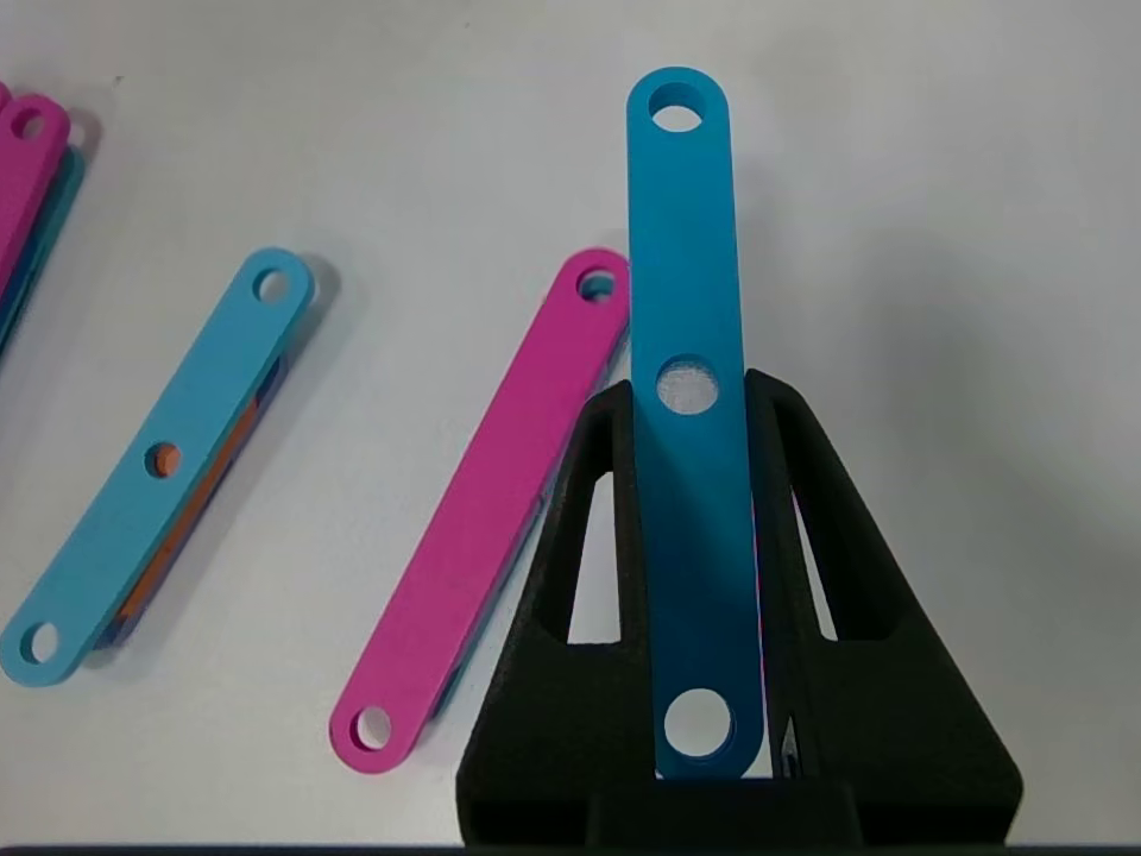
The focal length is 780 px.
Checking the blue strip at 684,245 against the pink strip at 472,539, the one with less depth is the blue strip.
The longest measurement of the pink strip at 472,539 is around 0.131 m.
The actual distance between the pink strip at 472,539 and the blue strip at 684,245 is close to 0.085 m.
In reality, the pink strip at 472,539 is 0.021 m wide.
